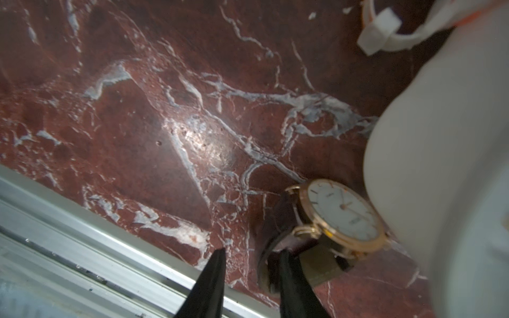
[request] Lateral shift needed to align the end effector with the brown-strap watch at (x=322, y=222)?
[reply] right by 30 mm
